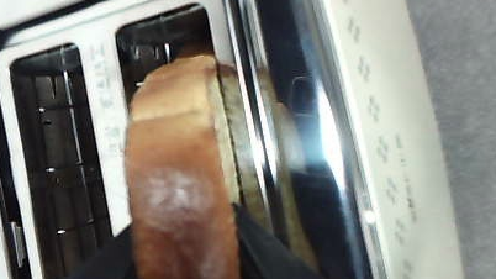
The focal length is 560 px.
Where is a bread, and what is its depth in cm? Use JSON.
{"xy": [179, 154], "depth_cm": 9.3}
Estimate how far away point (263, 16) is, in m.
0.16
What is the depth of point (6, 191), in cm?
22.1
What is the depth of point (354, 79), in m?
0.17
